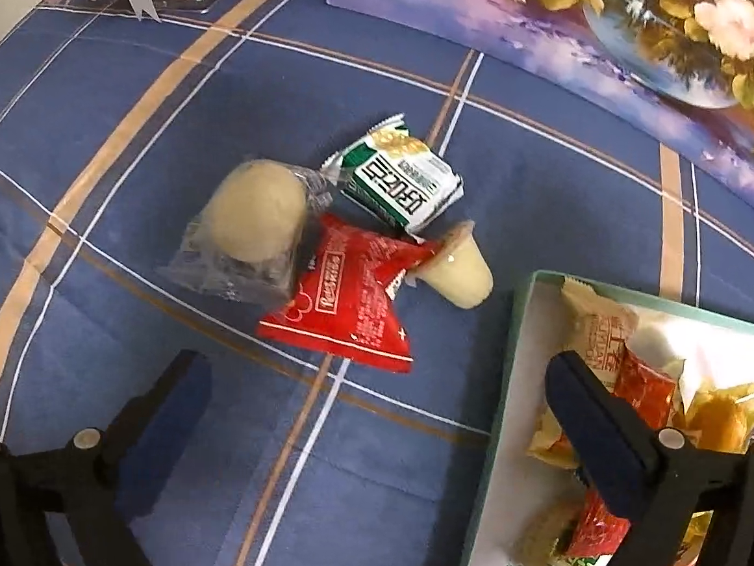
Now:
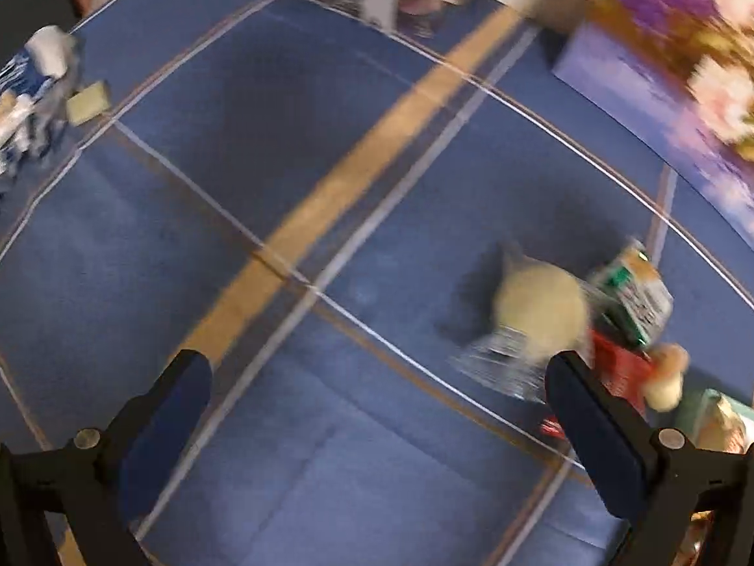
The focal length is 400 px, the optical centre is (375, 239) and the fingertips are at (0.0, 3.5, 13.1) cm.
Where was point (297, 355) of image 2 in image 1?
[68, 295]
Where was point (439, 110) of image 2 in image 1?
[194, 67]
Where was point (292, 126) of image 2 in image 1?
[81, 118]
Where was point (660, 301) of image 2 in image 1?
[432, 174]
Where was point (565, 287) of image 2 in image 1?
[280, 179]
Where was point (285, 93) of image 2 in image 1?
[81, 95]
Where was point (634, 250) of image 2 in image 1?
[387, 128]
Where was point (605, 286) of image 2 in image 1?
[342, 171]
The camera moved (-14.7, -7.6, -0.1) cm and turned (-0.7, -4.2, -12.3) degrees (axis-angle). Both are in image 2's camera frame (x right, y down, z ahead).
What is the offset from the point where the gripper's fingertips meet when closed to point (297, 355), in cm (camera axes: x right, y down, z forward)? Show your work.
Match in image 1: (68, 295)
Lens distortion: too large to triangulate
Depth ≈ 22.3 cm
Right of the camera ≈ -4.6 cm
Down from the camera ≈ 6.8 cm
From the fingertips = (right, down, depth) − fingertips = (-4.6, 6.8, 22.3) − (0.0, 3.5, 13.1) = (-4.6, 3.3, 9.2) cm
Between the fingers? no
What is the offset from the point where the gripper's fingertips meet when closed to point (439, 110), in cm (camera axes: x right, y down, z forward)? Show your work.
Match in image 1: (194, 67)
Lens distortion: too large to triangulate
Depth ≈ 30.5 cm
Right of the camera ≈ 5.1 cm
Down from the camera ≈ -10.3 cm
From the fingertips = (right, down, depth) − fingertips = (5.1, -10.3, 30.5) − (0.0, 3.5, 13.1) = (5.1, -13.8, 17.4) cm
Between the fingers? no
